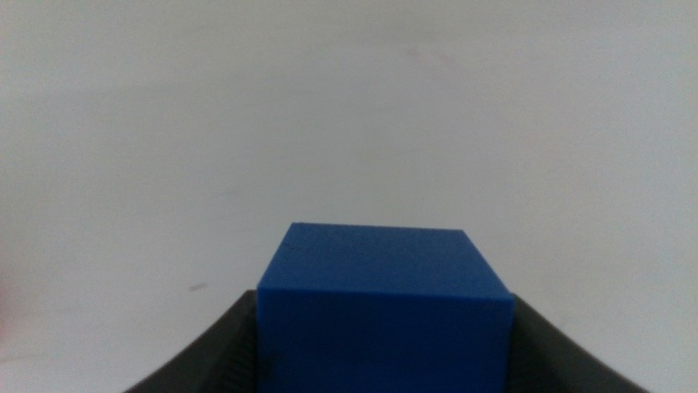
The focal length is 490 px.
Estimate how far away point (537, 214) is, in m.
0.291
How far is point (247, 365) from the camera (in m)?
0.102
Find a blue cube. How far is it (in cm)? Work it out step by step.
Position in the image: (386, 300)
Edges: (257, 308), (513, 308)
Size in the image = 513 - 257 = 256 px
True size ~ 5.3 cm
Distance = focal length * true size / size in the image = 490 * 5.3 / 256 = 10.1 cm
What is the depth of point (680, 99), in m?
0.288
